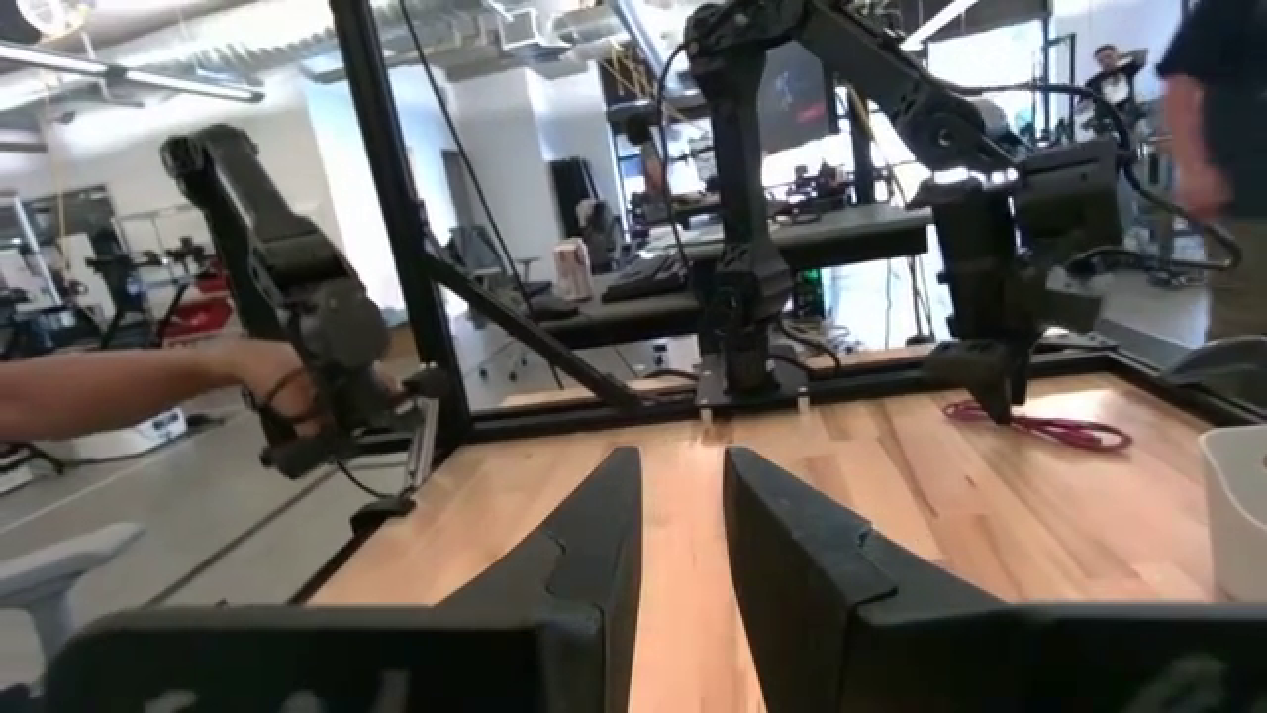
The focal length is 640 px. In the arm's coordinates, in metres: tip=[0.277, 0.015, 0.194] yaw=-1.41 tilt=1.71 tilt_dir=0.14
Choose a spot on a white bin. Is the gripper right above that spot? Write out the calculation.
White bin: pixel (1234, 446)
Where the gripper would land: below the image
Gap right in the image ≈ 0.304 m
Gap up in the image ≈ 0.227 m
Image right, in the arm's axes = (cos(yaw), sin(yaw)) = (cos(-1.41), sin(-1.41)) = (0.160, -0.987)
Image up, in the arm's axes = (-sin(yaw), cos(yaw)) = (0.987, 0.160)
Move = gap right × image right + gap up × image up = 0.304 × (0.160, -0.987) + 0.227 × (0.987, 0.160) = (0.273, -0.264) m
New position = tip + move = (0.277, 0.015) + (0.273, -0.264) = (0.550, -0.249) m
Distance to move = √(0.273² + (-0.264)²) = 0.380 m
Lined up (within 0.02 m)? 0.380 ≥ 0.02, so no
